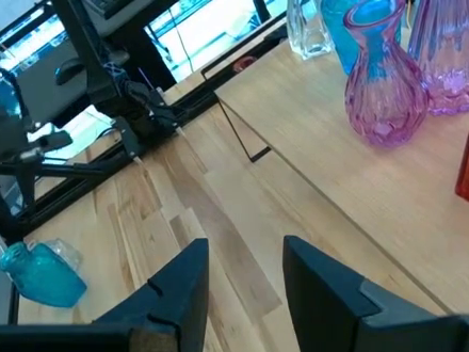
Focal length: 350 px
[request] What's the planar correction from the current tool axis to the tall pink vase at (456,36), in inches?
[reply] Right: 6.4 inches / up: 2.9 inches
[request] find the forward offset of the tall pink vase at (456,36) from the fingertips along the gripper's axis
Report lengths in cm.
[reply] 17.3 centimeters
